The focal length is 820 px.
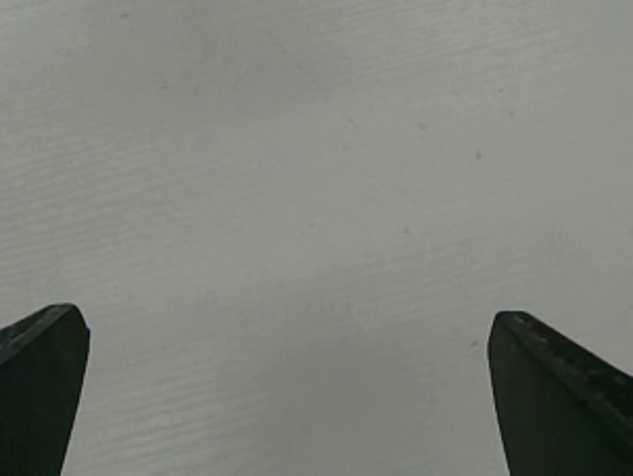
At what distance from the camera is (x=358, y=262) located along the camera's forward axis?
30.0 cm

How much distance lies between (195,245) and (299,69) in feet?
0.233

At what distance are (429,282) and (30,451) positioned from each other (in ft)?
0.672

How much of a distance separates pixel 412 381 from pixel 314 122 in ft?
0.345

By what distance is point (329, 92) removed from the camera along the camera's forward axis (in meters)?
0.289

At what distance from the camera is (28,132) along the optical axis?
0.873 feet

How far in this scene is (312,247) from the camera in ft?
0.968

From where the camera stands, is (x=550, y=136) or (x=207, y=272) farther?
(x=550, y=136)

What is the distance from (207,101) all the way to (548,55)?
130mm

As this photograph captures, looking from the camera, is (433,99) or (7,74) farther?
(433,99)

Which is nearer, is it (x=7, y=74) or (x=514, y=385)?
(x=514, y=385)

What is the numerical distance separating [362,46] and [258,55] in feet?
0.124

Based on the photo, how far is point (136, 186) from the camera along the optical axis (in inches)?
10.92

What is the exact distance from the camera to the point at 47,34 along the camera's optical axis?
26.3cm

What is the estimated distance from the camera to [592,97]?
1.029ft

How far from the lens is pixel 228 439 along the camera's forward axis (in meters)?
0.298

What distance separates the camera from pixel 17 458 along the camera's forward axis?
0.384 feet

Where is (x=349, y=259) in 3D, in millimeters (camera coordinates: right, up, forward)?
(12, -8, 300)

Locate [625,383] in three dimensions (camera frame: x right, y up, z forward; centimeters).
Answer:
(4.0, -1.9, 10.5)

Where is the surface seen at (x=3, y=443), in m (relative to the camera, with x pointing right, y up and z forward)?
(-0.043, -0.028, 0.112)

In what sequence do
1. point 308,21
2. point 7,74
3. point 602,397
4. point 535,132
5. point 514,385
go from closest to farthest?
point 602,397 < point 514,385 < point 7,74 < point 308,21 < point 535,132

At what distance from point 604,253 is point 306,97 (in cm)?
13.6

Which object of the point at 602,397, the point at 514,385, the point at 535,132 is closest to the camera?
the point at 602,397
